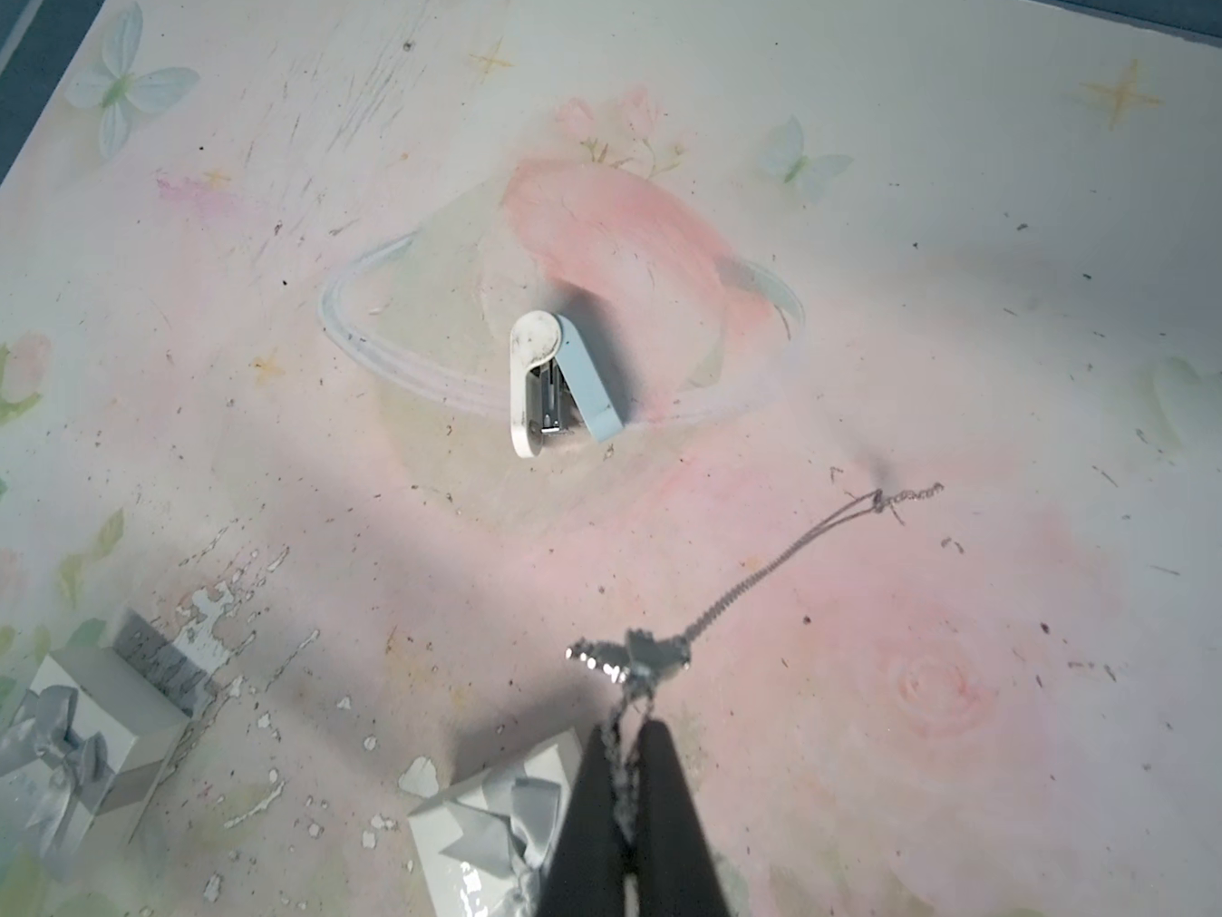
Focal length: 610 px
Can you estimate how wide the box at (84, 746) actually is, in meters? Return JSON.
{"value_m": 0.082}

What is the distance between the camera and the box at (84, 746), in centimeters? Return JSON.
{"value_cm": 30.1}

